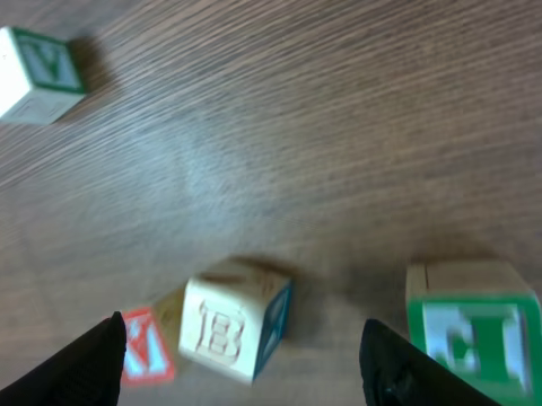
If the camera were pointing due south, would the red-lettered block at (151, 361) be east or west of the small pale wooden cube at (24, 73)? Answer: west
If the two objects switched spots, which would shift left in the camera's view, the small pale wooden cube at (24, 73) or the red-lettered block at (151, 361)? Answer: the red-lettered block
